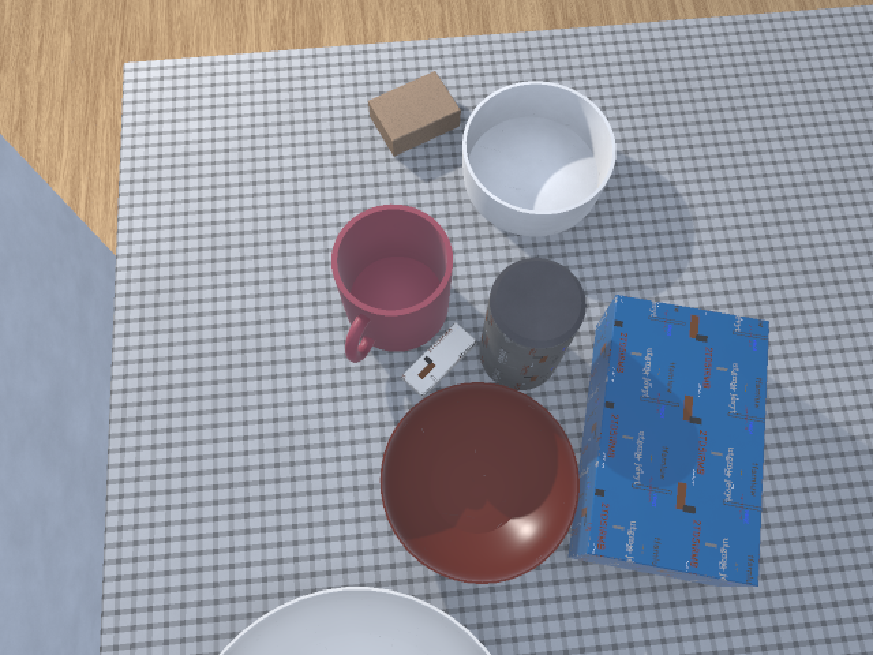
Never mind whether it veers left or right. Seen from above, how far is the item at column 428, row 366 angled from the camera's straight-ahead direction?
~42°.
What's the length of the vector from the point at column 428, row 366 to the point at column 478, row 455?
~3.2 inches.
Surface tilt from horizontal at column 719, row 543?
~0°.
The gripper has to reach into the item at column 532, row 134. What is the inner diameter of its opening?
~4.9 inches.
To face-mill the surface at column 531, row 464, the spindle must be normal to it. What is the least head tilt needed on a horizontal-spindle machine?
~59°.
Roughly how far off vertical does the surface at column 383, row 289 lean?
~90°.
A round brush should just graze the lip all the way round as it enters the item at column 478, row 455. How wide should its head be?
~5.6 inches.
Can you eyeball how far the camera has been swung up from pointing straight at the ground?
~19°.
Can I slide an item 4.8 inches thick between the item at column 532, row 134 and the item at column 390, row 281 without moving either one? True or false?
False.
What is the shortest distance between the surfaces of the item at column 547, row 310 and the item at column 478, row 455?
~0.4 inches.
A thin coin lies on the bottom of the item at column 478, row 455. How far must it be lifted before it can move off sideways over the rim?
~1.5 inches.
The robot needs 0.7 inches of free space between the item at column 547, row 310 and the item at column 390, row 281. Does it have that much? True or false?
True.
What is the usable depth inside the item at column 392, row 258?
~3.3 inches.
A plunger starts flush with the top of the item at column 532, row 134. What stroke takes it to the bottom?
~1.8 inches.
